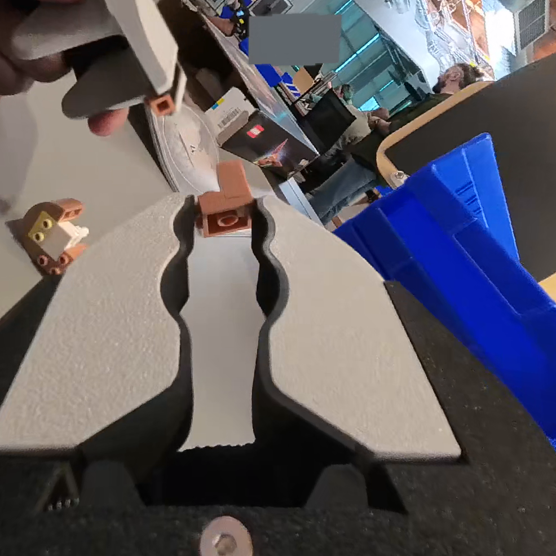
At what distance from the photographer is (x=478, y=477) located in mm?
68

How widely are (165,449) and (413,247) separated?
31.7 centimetres

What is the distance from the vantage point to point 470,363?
84 millimetres

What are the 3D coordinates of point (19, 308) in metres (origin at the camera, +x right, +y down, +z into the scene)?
(-0.049, 0.005, 0.081)

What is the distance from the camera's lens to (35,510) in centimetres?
5.6

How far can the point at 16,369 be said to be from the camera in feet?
0.233

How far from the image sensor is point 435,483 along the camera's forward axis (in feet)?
0.219

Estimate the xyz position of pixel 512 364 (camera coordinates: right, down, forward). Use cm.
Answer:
(14.1, 5.0, 30.8)

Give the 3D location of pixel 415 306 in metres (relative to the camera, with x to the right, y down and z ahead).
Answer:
(0.026, 0.005, 0.094)

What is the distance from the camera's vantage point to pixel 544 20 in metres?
4.265

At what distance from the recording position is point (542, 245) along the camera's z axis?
2.215 feet

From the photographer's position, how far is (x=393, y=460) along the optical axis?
0.069m

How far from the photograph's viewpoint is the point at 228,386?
287 mm
